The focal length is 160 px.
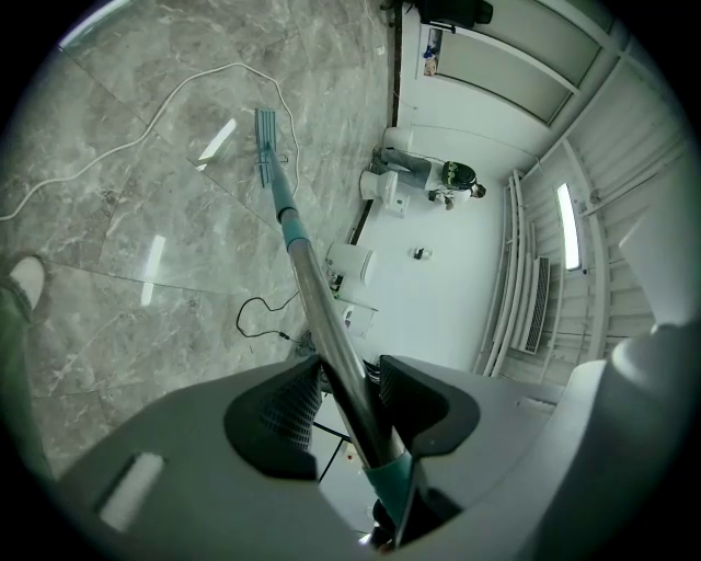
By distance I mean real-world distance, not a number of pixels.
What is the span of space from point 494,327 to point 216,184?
3.327 meters

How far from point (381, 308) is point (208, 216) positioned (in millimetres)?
2259

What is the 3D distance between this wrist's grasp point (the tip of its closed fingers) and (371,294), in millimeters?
2370

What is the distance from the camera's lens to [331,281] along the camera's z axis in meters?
2.239

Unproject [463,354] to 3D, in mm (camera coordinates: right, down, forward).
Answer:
(1719, 1135, 2078)

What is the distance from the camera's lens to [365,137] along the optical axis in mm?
1519

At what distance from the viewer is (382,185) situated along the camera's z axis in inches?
72.85

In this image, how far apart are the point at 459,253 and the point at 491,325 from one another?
1245 millimetres

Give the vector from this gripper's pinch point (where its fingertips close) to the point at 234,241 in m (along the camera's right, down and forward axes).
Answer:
(-0.513, -0.220, 0.525)

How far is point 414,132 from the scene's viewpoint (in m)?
2.243

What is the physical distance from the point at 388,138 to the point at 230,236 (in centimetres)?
275.8

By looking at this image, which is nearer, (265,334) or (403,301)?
(265,334)

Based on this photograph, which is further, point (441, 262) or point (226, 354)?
point (441, 262)

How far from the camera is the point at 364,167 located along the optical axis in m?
1.863

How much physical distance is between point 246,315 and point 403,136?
306.1cm

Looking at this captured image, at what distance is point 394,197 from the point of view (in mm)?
2198

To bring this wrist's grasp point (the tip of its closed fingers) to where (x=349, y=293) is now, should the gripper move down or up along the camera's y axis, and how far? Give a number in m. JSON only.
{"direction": "down", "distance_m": 0.157}

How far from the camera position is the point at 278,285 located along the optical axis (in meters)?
1.092

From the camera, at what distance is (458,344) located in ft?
6.958

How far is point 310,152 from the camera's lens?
86.3 cm

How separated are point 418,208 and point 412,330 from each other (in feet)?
6.504

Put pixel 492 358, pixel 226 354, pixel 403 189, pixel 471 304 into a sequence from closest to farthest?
pixel 226 354 → pixel 492 358 → pixel 471 304 → pixel 403 189

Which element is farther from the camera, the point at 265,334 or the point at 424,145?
the point at 424,145

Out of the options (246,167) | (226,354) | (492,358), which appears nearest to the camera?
(246,167)

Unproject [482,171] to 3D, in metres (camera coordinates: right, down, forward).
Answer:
(2.515, -2.049, 2.298)

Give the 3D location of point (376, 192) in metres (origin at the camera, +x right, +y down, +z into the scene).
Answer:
(0.349, -1.148, 2.015)

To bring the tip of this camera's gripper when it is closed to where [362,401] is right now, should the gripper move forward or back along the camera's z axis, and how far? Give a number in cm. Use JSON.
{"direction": "back", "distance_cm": 3.5}
